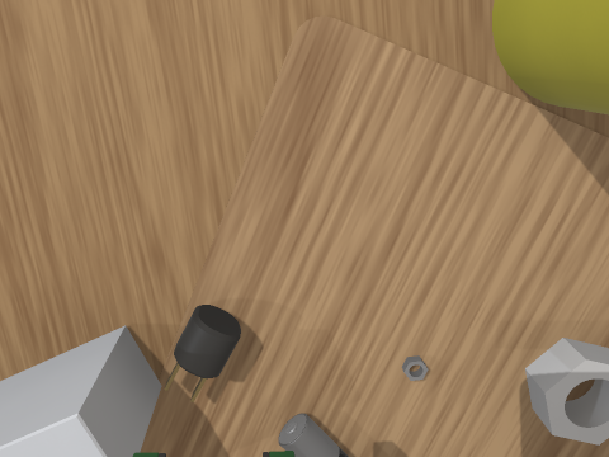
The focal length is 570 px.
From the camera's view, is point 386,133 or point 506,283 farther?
point 506,283

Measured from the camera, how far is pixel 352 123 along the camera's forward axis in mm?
236

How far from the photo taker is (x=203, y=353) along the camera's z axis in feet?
0.768

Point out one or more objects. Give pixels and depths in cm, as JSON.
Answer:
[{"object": "box", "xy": [61, 406], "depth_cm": 20.2}, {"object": "nut", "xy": [415, 373], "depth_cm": 26.8}, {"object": "plug", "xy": [206, 344], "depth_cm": 23.3}]

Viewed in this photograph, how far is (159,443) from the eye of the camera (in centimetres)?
27.4

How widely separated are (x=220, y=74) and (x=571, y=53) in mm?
125

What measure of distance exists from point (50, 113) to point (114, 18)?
4.7 centimetres

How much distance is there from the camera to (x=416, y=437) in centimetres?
28.1

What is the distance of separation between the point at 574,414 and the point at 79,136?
25.1 cm

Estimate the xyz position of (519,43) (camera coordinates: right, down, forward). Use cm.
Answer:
(7.7, -6.6, 21.0)

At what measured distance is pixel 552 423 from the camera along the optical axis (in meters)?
0.258

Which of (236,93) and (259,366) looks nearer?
(236,93)

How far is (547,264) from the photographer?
10.19 inches

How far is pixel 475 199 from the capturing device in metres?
0.248

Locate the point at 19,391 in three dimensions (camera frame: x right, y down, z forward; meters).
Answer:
(-0.120, 0.068, 0.235)

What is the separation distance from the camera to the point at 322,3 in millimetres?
224

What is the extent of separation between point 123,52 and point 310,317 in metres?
0.137
